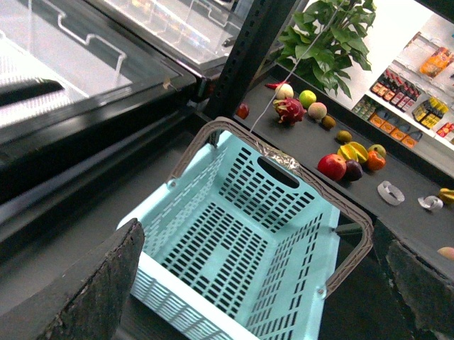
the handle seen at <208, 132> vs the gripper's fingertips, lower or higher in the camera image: higher
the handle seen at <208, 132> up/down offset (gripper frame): 0.089 meters down
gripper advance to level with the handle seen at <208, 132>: 0.312 meters
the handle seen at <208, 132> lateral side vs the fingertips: left
